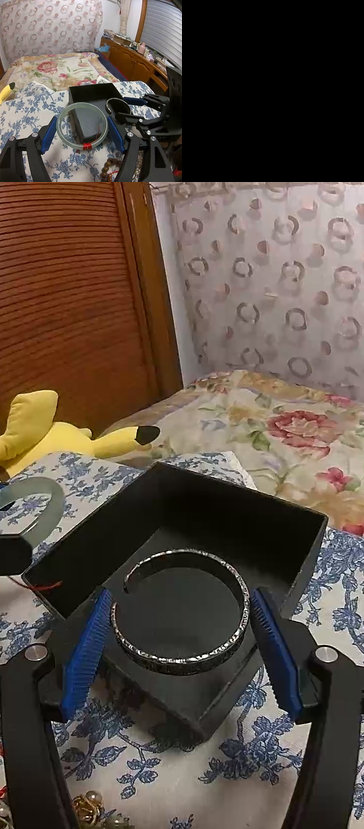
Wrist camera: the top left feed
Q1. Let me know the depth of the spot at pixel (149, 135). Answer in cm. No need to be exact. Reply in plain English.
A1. The camera sees the spot at pixel (149, 135) at a depth of 9 centimetres.

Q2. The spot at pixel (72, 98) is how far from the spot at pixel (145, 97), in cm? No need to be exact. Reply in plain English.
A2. The straight-line distance between the spot at pixel (145, 97) and the spot at pixel (72, 98) is 19 centimetres.

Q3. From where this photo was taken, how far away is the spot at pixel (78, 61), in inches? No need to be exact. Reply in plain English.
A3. From where the picture was taken, the spot at pixel (78, 61) is about 42 inches away.

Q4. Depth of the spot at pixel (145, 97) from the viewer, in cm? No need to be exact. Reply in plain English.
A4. The camera sees the spot at pixel (145, 97) at a depth of 18 centimetres.

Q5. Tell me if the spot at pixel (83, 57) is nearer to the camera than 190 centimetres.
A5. yes

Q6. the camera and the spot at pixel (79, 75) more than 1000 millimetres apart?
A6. no

